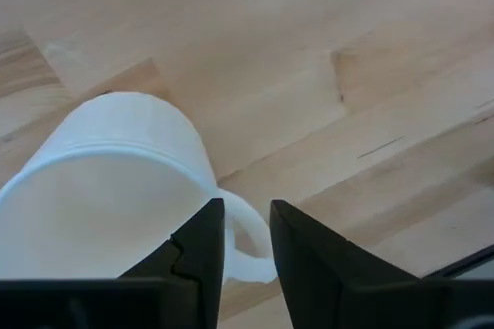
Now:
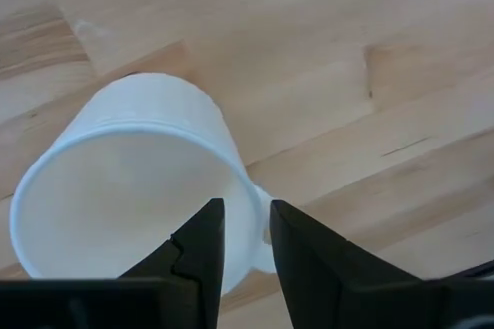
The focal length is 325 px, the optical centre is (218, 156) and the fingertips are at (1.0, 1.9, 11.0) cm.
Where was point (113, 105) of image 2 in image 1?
[85, 126]
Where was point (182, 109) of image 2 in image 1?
[152, 126]
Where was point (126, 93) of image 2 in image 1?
[98, 113]
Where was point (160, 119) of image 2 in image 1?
[131, 137]
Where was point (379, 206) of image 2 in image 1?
[361, 207]
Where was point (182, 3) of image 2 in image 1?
[149, 22]
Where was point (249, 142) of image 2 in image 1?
[226, 152]
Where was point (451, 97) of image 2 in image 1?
[420, 96]
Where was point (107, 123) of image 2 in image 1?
[79, 144]
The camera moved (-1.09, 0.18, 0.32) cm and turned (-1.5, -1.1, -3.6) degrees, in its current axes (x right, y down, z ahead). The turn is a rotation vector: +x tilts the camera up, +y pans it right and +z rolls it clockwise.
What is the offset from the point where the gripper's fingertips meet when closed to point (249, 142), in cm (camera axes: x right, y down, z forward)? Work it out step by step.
In image 1: (226, 152)
Lens distortion: small
Without the rotation = (226, 152) rotated by (1.5, 1.1, 3.6) degrees = (233, 144)
Shift in x = 233 - 249 = -16 px
Pixels from centre = 233 - 218 = 15 px
Depth = (focal length * move right - pixels from centre * move ahead) / shift = (325 * (-1.09) - 15 * 0.32) / (-16) = (-354.25 - 4.8) / (-16) = -359.05 / (-16) = 22.4 cm
Right of the camera = (x - centre x) * depth / focal length = (249 - 218) * 22.4 / 325 = 2.1 cm
Down from the camera = (y - centre y) * depth / focal length = (142 - 156) * 22.4 / 325 = -1.0 cm
Offset = (right, down, depth) - fingertips = (2.1, -1.0, 22.4) - (1.0, 1.9, 11.0) = (1.1, -2.9, 11.4) cm
Between the fingers? no
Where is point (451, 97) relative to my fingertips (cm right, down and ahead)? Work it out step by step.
In image 1: (420, 96)
Lens distortion: small
Without the rotation = (420, 96) rotated by (1.5, 1.1, 3.6) degrees = (433, 100)
Shift in x = 433 - 451 = -18 px
Pixels from centre = 433 - 218 = 215 px
Depth = (focal length * move right - pixels from centre * move ahead) / shift = (325 * (-1.09) - 215 * 0.32) / (-18) = (-354.25 - 68.8) / (-18) = -423.05 / (-18) = 23.5 cm
Right of the camera ≈ 17.1 cm
Down from the camera ≈ -4.3 cm
Offset = (right, down, depth) - fingertips = (17.1, -4.3, 23.5) - (1.0, 1.9, 11.0) = (16.1, -6.2, 12.5) cm
Between the fingers? no
